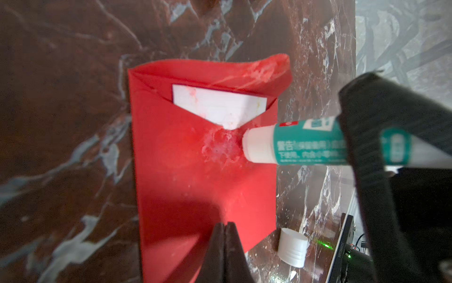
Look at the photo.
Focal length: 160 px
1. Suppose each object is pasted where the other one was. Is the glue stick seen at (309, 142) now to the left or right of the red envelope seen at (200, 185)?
left
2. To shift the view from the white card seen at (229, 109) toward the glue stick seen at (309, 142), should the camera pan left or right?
right
